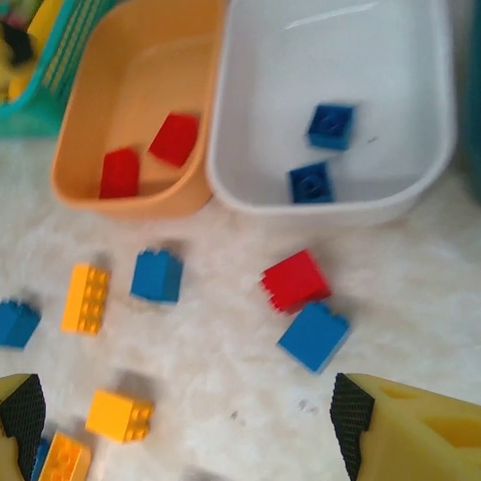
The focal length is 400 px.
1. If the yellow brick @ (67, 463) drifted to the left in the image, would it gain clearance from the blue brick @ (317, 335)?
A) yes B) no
A
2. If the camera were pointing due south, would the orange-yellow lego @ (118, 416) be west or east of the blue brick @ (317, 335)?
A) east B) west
A
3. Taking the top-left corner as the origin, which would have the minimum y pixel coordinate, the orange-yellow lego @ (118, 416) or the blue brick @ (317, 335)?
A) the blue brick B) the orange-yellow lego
A
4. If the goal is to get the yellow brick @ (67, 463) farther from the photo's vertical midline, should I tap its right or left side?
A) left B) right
B
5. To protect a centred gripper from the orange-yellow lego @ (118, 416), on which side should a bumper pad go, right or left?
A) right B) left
B
